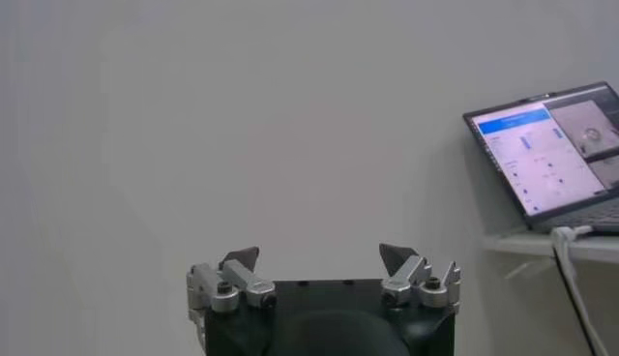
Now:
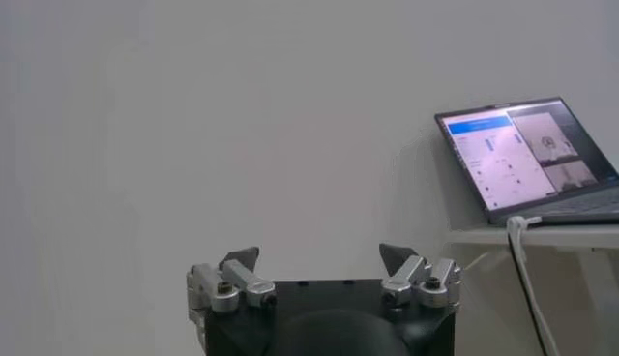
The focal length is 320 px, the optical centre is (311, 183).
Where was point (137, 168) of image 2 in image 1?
[163, 193]
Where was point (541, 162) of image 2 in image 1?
[585, 157]
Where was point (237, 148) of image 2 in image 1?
[259, 166]
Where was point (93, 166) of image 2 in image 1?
[121, 194]
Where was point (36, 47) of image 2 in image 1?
[61, 82]
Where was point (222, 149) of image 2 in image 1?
[245, 168]
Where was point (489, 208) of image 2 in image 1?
[529, 213]
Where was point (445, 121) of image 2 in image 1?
[475, 120]
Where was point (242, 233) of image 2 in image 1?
[269, 252]
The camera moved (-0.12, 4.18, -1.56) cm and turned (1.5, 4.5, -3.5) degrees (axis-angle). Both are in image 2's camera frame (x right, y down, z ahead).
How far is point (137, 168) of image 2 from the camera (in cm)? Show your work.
Match in image 1: (163, 193)
Lens distortion: small
Corrected for the turn = (163, 193) rotated by (-1.5, -4.5, 3.5) degrees = (131, 192)
Disparity in y = 192 - 168 = 24 px
Pixels from centre = 192 - 183 = 9 px
Depth = (focal length · move down - pixels from centre · move ahead) / disparity = (320 · 4.18 - 9 · (-1.56)) / 24 = (1337.6 - (-14.04)) / 24 = 1351.64 / 24 = 56.3 cm
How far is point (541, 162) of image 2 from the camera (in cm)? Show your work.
Match in image 1: (585, 157)
Lens distortion: small
Corrected for the turn = (585, 157) rotated by (-1.5, -4.5, 3.5) degrees = (545, 182)
Disparity in y = 182 - 162 = 20 px
Pixels from centre = 182 - 183 = -1 px
Depth = (focal length · move down - pixels from centre · move ahead) / disparity = (320 · 4.18 - (-1) · (-1.56)) / 20 = (1337.6 - 1.56) / 20 = 1336.04 / 20 = 66.8 cm
